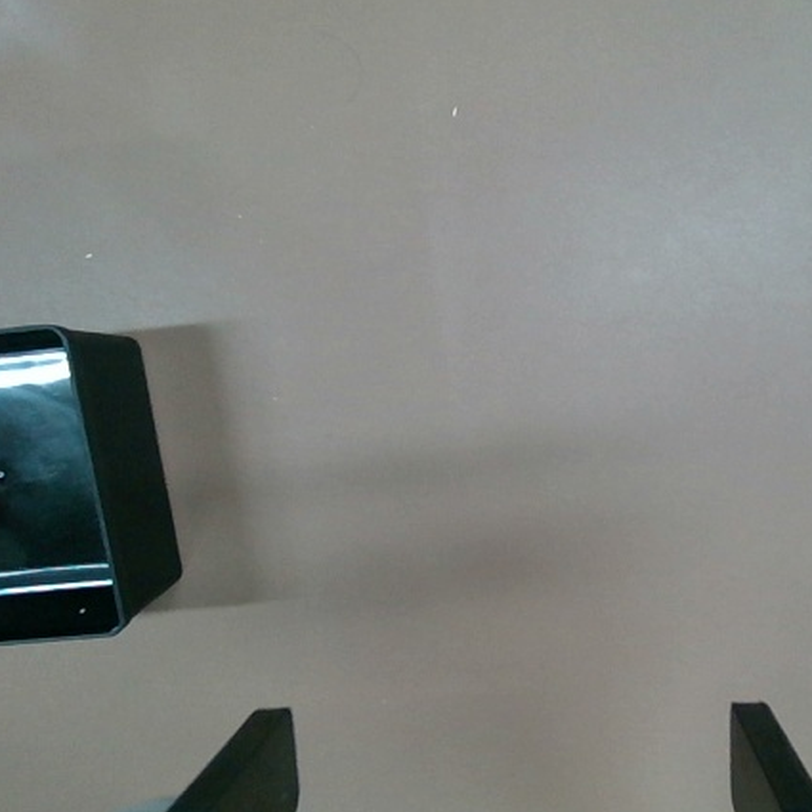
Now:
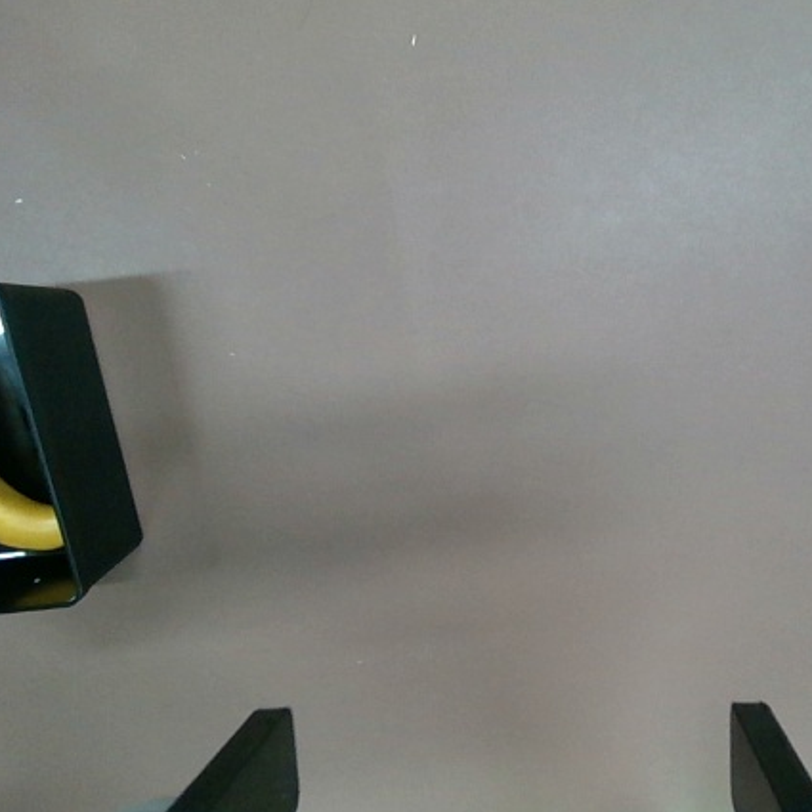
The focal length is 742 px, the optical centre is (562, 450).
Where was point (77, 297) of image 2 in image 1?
[135, 344]
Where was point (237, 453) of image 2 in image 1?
[276, 493]
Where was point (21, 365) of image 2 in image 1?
[83, 407]
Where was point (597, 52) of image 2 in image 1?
[624, 121]
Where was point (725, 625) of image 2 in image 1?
[746, 674]
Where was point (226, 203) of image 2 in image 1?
[276, 259]
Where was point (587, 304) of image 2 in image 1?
[613, 356]
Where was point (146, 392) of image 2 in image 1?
[194, 434]
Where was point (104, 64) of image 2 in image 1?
[172, 133]
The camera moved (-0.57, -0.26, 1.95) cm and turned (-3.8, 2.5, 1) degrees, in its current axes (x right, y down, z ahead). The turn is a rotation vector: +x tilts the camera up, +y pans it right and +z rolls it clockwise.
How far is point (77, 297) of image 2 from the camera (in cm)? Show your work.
In image 1: (135, 344)
Lens distortion: small
Without the rotation = (135, 344) rotated by (3.8, -2.5, -1) degrees = (83, 298)
Disparity in x = 83 − 77 = 6 px, too small to triangulate
Depth ≈ 58.8 cm
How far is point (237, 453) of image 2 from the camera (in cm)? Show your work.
In image 1: (276, 493)
Lens distortion: small
Without the rotation = (276, 493) rotated by (3.8, -2.5, -1) degrees = (239, 449)
Disparity in y = 449 − 453 = -4 px, too small to triangulate
Depth ≈ 62.5 cm
